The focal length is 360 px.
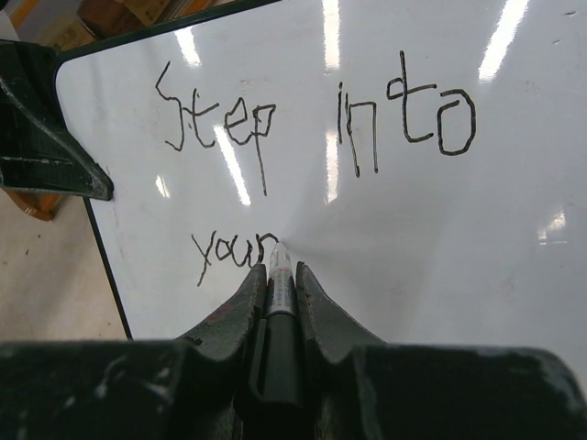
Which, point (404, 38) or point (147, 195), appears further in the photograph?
point (147, 195)

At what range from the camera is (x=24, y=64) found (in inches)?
9.89

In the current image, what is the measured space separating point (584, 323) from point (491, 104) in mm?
116

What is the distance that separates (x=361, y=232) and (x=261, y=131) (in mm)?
81

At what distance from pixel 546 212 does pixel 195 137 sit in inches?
7.66

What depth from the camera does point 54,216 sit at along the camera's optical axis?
50.9 centimetres

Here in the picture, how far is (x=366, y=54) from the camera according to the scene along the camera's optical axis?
17.4cm

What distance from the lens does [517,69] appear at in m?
0.15

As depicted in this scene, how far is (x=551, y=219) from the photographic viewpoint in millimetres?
166

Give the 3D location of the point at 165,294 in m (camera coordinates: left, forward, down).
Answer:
(0.099, 0.277, 0.055)

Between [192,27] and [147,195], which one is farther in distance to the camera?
[147,195]

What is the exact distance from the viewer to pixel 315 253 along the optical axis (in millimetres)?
218

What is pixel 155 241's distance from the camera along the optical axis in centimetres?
26.4

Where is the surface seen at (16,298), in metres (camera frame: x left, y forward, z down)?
(0.375, 0.481, 0.102)

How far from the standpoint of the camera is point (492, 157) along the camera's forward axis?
0.17 meters

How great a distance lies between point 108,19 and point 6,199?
32.5cm

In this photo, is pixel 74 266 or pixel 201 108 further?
pixel 74 266

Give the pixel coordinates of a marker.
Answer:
(280, 313)
